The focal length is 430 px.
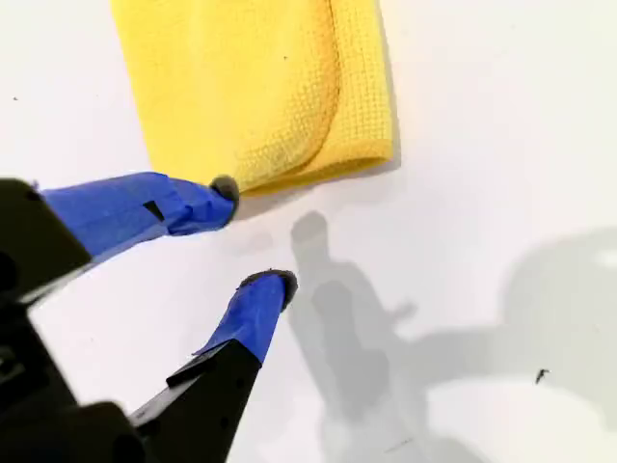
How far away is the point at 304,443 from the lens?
0.207m

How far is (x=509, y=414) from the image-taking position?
0.164m

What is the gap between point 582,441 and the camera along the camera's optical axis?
154 mm

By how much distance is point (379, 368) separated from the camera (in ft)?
0.585

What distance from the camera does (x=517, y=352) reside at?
155 mm

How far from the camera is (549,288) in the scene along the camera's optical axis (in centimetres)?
14.2

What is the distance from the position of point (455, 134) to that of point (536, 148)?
0.024 m

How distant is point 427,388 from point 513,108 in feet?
0.352

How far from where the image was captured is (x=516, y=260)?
14.3 centimetres

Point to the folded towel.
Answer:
(261, 87)

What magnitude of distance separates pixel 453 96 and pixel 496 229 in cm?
4.5

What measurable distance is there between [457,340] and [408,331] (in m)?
0.018

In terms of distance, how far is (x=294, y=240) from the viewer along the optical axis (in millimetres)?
180

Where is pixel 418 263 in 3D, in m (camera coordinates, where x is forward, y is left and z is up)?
(0.157, -0.039, -0.012)

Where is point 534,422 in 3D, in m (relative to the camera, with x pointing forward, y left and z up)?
(0.160, -0.082, -0.070)
